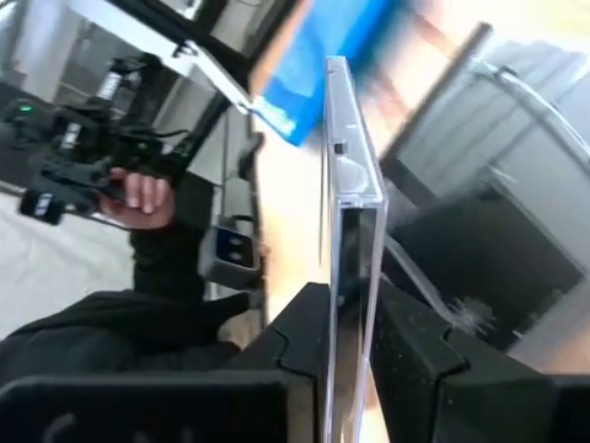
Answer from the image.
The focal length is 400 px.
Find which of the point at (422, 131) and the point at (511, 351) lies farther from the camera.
The point at (422, 131).

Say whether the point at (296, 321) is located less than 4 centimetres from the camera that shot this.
No.

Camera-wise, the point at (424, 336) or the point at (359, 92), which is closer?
The point at (424, 336).

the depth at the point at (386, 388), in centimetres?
About 8.5 centimetres.

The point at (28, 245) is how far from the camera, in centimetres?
About 194.4 centimetres.

